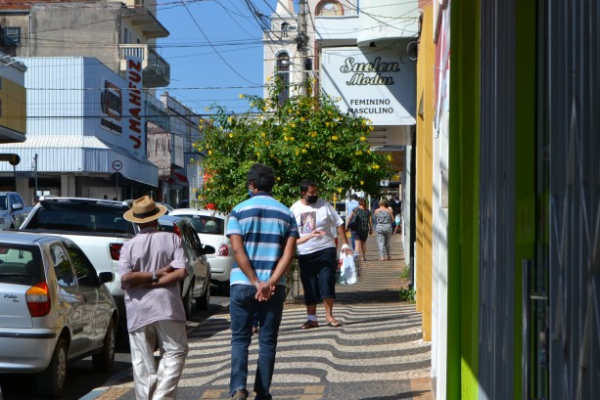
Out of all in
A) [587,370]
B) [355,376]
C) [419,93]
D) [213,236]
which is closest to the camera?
[587,370]

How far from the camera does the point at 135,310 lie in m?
8.19

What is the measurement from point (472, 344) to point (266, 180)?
12.7 feet

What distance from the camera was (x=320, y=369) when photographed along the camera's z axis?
1031 centimetres

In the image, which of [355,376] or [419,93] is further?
[419,93]

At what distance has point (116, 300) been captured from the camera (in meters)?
13.7

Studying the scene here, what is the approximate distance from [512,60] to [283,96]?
17.7 metres

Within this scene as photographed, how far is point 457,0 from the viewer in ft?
18.0

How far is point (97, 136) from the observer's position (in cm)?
6018

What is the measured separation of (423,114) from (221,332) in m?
4.28

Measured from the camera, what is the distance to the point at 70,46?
6751cm

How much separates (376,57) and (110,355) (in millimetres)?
8982

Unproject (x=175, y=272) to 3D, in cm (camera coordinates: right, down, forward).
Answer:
(-93, 54, 817)

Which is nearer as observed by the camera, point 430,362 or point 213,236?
point 430,362

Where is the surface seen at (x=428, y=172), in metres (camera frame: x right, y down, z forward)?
(1.38, -0.29, 11.88)

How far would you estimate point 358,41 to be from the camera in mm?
18926

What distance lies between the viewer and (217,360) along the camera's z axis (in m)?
11.6

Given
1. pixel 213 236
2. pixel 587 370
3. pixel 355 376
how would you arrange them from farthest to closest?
pixel 213 236
pixel 355 376
pixel 587 370

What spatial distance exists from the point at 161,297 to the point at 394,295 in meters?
10.9

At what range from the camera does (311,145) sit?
1723 cm

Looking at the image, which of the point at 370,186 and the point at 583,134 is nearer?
the point at 583,134

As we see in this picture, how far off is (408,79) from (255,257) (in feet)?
37.1

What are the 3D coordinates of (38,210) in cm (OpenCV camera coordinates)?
(-336, 14, 1407)
